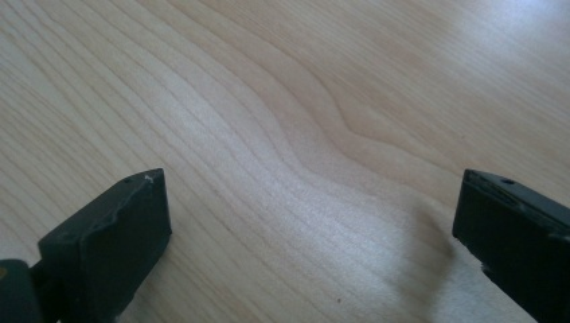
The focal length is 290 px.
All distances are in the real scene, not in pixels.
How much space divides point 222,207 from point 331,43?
0.298ft

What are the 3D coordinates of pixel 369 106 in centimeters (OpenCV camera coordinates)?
(3.5, -2.3, 12.3)

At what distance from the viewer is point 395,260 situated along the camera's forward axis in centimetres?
9.7

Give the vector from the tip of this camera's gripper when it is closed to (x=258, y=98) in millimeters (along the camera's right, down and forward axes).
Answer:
(-20, -33, 10)

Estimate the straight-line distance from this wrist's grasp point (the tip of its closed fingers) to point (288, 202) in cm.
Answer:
1.4

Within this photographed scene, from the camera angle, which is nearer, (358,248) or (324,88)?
(358,248)

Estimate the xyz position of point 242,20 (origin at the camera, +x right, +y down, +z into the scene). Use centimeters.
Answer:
(-2.0, -6.8, 14.2)

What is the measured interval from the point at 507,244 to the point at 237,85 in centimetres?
10.6

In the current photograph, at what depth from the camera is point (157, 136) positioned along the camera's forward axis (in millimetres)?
113

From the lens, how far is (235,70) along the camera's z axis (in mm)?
128

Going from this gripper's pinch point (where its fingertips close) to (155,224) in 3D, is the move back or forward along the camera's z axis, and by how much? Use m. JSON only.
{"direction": "back", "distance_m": 0.035}

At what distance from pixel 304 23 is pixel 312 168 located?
7.7cm

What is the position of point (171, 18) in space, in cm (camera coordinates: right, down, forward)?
(-5.5, -6.9, 14.1)

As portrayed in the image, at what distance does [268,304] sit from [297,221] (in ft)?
0.092

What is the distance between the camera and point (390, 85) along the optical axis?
0.421 feet

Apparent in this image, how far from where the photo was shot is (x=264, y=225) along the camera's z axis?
0.101m

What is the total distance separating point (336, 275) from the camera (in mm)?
95

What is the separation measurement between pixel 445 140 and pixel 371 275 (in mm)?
63

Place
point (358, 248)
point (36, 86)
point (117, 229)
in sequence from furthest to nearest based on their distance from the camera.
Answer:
1. point (36, 86)
2. point (358, 248)
3. point (117, 229)

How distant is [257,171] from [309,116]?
3.2 centimetres

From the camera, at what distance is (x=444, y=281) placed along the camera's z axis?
9.5 cm

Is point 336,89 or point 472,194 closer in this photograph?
point 472,194

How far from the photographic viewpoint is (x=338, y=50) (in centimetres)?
13.6

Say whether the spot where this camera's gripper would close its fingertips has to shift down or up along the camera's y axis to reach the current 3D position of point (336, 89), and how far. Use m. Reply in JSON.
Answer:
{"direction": "up", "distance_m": 0.037}

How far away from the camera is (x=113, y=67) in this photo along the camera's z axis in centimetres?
12.7

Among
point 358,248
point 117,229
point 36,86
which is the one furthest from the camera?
point 36,86

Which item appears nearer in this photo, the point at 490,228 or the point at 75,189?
the point at 490,228
